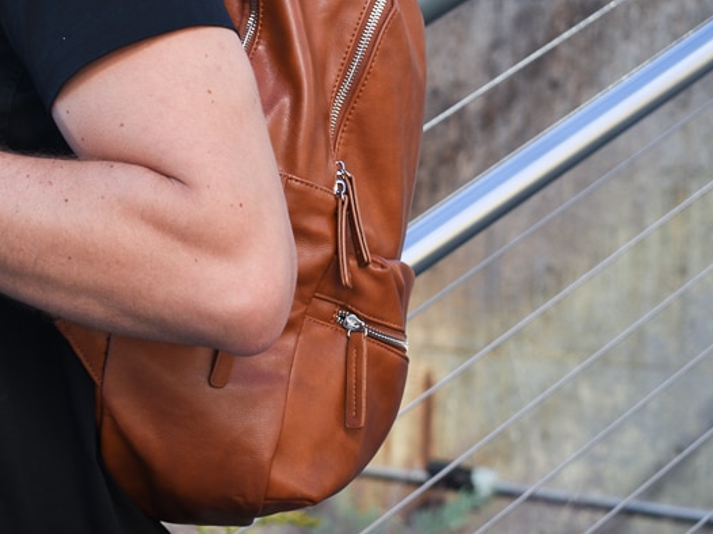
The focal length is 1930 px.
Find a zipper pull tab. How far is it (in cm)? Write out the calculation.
Position in the image: (349, 224)
Edges: (340, 160), (351, 286)
Size in pixels = sqrt((351 - 340)**2 + (286 - 160)**2) = 126 px
Physical size ~ 7.6 cm
Depth = focal length * physical size / size in pixels = 1930 * 7.6 / 126 = 116.4 cm
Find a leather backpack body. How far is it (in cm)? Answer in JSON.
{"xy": [339, 225], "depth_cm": 115.3}
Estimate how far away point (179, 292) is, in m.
1.033
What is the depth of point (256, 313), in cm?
104.0
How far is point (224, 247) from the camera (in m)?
1.032
